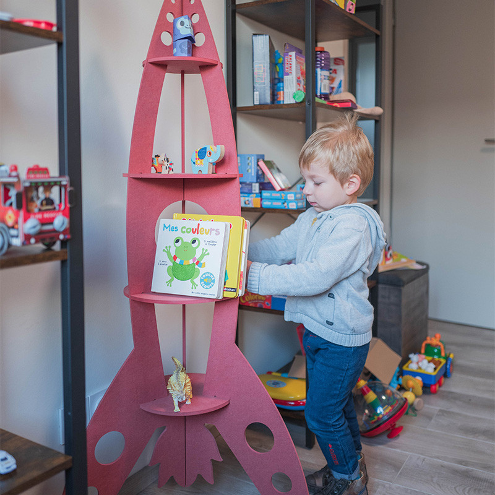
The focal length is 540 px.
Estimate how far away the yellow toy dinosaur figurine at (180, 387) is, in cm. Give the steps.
Endpoints: (172, 356), (187, 404)
Actual span ~ 13.4 cm
Span in the image = sqrt((187 - 172)**2 + (404 - 356)**2) = 50 px
Distance from the camera = focal length * actual span / span in the image = 540 * 13.4 / 50 = 144.7 cm
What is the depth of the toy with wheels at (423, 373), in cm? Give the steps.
Endpoints: (408, 359), (443, 380)
Actual span ~ 18.4 cm
Span in the image = sqrt((443 - 408)**2 + (380 - 359)**2) = 41 px
Distance from the camera = focal length * actual span / span in the image = 540 * 18.4 / 41 = 242.3 cm
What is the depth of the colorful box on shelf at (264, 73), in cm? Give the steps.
Endpoints: (262, 33), (264, 104)
Actual span ~ 24.8 cm
Span in the image = sqrt((264 - 262)**2 + (104 - 33)**2) = 71 px
Distance from the camera = focal length * actual span / span in the image = 540 * 24.8 / 71 = 188.6 cm
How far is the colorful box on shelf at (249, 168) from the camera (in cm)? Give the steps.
Endpoints: (250, 153), (250, 182)
Actual span ~ 10.3 cm
Span in the image = 182 - 153 = 29 px
Distance from the camera = focal length * actual span / span in the image = 540 * 10.3 / 29 = 191.8 cm
